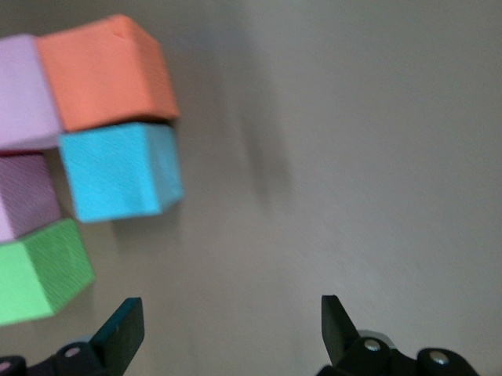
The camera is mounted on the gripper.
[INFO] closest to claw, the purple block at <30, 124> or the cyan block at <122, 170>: the cyan block
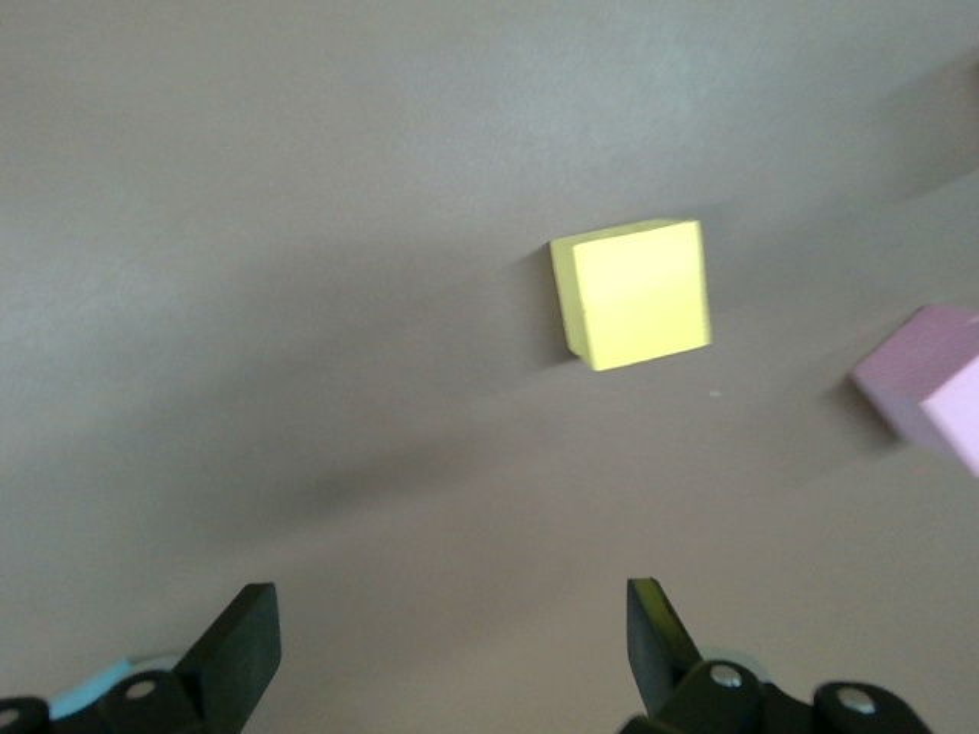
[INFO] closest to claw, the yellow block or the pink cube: the yellow block
